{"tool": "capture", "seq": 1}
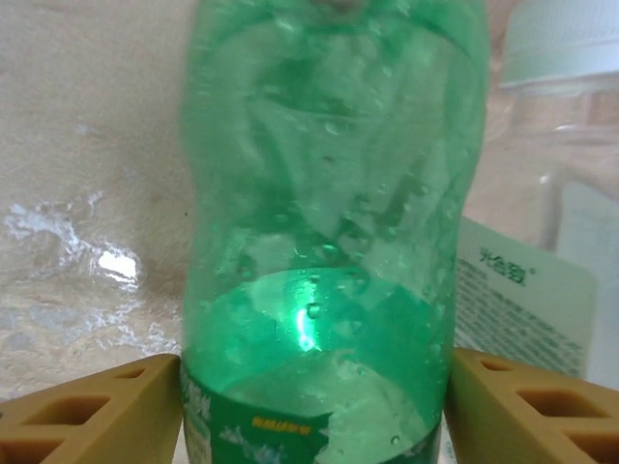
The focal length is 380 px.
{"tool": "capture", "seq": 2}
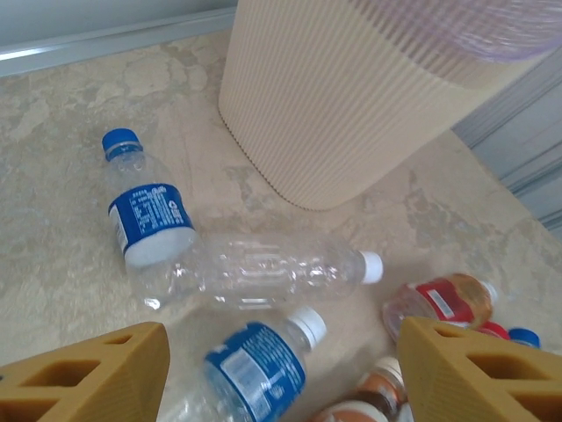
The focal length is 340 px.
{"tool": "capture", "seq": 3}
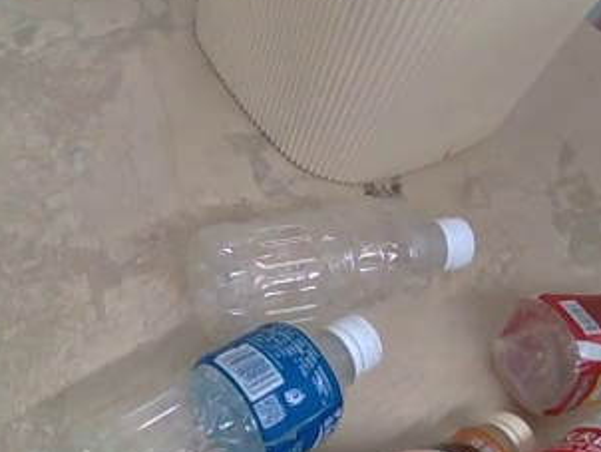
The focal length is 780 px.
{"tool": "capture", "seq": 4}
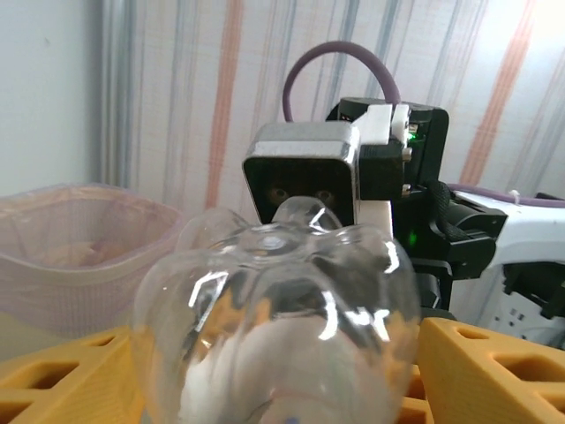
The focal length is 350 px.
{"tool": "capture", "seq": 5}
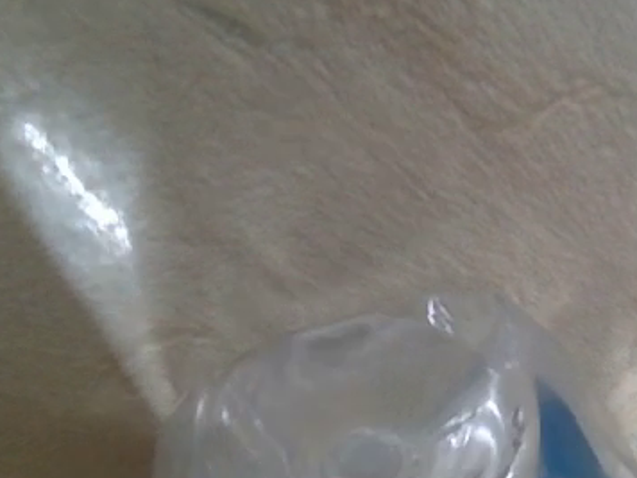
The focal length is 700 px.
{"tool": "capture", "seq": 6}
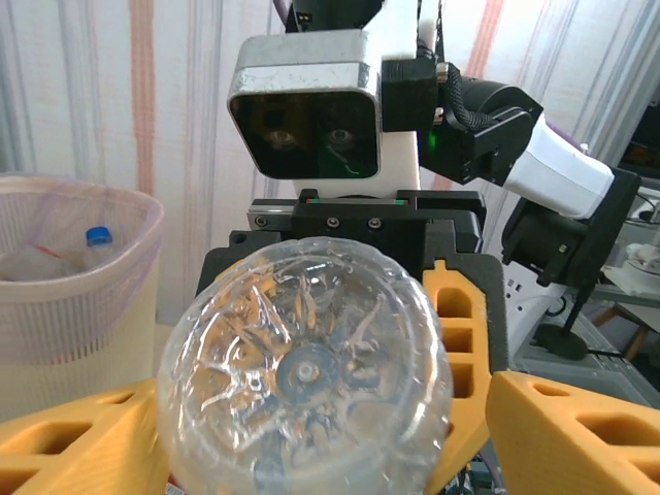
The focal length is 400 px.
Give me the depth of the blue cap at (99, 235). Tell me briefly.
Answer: Approximately 54 cm.
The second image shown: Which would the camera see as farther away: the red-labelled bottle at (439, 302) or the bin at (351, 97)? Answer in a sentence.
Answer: I think the red-labelled bottle.
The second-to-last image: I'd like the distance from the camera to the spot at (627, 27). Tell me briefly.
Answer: 7 cm.
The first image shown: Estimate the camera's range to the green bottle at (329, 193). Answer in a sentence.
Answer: It's roughly 8 cm from the lens.
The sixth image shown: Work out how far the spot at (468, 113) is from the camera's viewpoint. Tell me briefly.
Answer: Looks like 23 cm.
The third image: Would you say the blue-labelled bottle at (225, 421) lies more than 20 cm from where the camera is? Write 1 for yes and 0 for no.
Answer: 1
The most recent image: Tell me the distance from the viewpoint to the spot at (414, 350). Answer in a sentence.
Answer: Its depth is about 7 cm.
